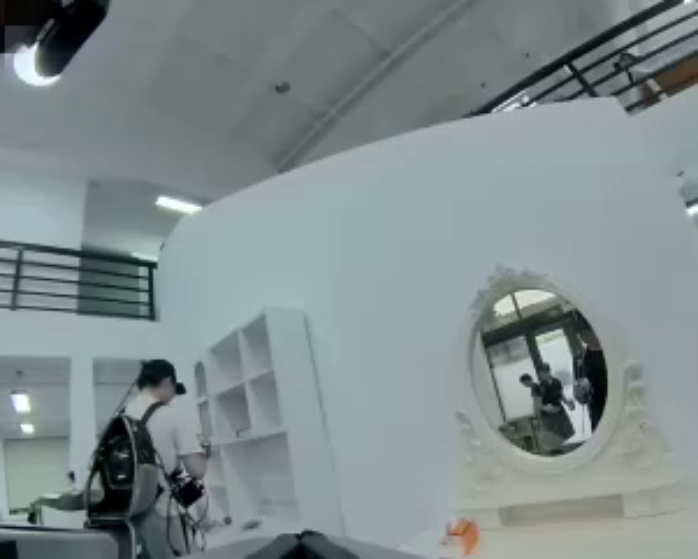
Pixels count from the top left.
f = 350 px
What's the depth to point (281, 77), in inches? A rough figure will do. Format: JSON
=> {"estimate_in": 181}
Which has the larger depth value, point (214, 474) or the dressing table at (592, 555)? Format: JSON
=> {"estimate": "point (214, 474)"}
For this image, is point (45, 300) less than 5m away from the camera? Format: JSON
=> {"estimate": true}
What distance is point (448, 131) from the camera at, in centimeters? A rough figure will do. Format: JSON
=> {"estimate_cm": 153}
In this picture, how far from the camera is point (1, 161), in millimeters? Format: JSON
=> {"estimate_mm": 3058}
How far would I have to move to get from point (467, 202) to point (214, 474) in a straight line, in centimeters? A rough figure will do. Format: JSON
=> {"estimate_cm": 202}
